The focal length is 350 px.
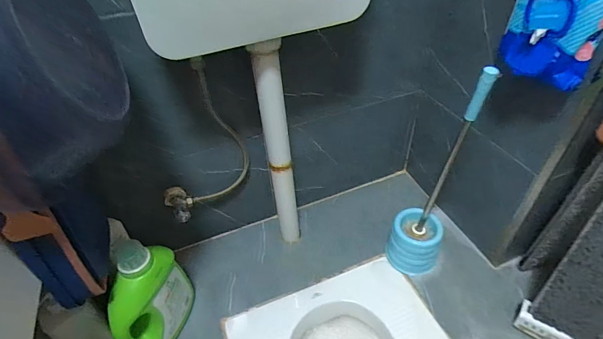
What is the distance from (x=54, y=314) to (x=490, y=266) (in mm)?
907

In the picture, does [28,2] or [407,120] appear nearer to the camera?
[28,2]

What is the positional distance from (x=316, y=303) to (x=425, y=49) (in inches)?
24.88

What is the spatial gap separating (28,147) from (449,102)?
0.811m

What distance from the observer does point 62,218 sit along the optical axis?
45.6 cm

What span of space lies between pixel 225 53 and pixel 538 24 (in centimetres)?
50.0

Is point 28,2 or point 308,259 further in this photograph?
point 308,259

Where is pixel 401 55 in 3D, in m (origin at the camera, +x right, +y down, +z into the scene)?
(0.231, -0.262, 0.806)

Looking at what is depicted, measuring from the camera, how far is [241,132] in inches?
29.56

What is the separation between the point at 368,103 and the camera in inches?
33.65

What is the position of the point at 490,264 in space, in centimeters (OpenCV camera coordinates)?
(45.2, 22.8, 84.2)

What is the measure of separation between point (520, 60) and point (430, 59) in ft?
0.863

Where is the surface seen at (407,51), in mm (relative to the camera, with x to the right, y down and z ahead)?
(241, -271, 802)

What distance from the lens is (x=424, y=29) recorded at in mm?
775

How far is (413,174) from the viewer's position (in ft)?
3.479

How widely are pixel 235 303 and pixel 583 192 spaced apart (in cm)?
74.3

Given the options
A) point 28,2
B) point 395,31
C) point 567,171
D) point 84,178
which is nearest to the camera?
point 28,2

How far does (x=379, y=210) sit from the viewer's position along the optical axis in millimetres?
996

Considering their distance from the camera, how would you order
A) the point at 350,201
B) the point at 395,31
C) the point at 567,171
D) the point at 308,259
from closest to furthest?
1. the point at 567,171
2. the point at 395,31
3. the point at 308,259
4. the point at 350,201

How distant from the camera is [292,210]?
2.820ft

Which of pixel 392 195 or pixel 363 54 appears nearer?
pixel 363 54

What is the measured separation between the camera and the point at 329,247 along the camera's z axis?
92.6 centimetres

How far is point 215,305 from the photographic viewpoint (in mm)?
807
